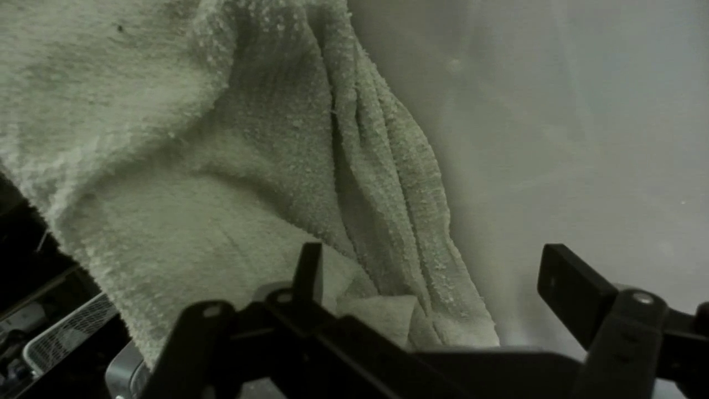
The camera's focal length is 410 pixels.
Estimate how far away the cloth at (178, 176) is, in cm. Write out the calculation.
True span ≈ 16.6 cm
Edge pixels: (17, 185), (436, 163)
Span in the image = √((436 - 17)² + (185 - 163)²) = 420 px
Distance from the camera = focal length · true span / span in the image = 410 · 16.6 / 420 = 16.2 cm
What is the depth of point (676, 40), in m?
0.151
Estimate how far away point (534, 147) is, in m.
0.186
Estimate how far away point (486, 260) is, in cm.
22.1
